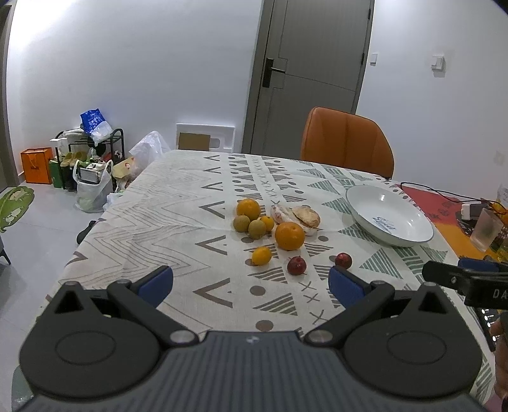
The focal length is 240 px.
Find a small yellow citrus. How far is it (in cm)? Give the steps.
Location: (261, 256)
Edge pixels: (251, 257), (272, 254)
Size in pixels = √((272 - 251)² + (257 - 254)²) = 21 px
Actual size ≈ 2.8 cm
Distance from the camera = focal length · actual size / size in pixels = 240 · 2.8 / 21 = 32.0 cm
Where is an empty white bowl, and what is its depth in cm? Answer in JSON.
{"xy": [389, 219], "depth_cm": 45.6}
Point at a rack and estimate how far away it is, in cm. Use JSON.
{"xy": [122, 142], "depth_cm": 170.2}
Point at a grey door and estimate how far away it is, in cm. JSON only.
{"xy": [311, 76], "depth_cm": 158.1}
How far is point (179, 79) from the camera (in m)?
1.535
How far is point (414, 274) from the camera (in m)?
0.321
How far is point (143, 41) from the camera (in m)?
1.320
